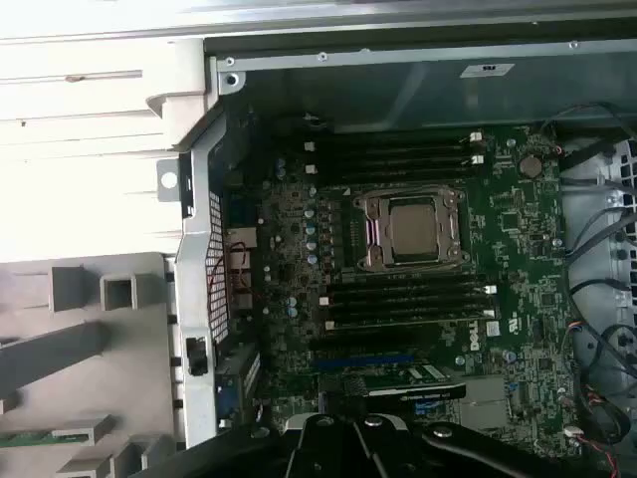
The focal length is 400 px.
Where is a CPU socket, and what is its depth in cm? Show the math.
Location: (412, 229)
Endpoints: (366, 232), (458, 226)
Size in pixels = sqrt((458 - 366)**2 + (232 - 226)**2) = 92 px
Actual size ~ 8.3 cm
Distance = focal length * actual size / size in pixels = 400 * 8.3 / 92 = 36.1 cm
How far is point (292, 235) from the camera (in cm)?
35.6
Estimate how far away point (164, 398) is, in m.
0.361
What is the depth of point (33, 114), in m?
0.375
